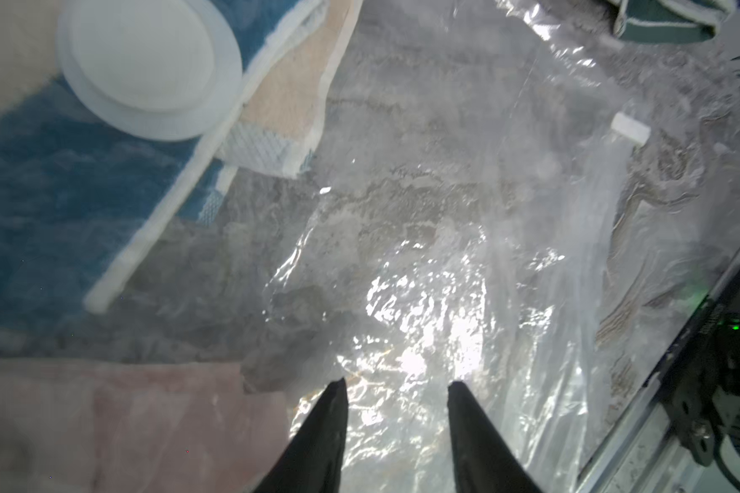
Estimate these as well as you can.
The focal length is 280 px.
Looking at the wrist camera feed, what's the up/down separation between the valve cap at (148, 65) and the gripper's pointing line?
(a) up: 9.5 cm (b) down: 9.5 cm
(a)

The valve cap at (148, 65) — how far ahead of the fingertips along the approach axis?
(a) 3.1 cm (b) 9.3 cm (c) 1.8 cm (d) 5.4 cm
(d)

How far to the side of the end effector does the valve cap at (148, 65) lie?
(a) left: 8.9 cm (b) right: 8.9 cm
(a)

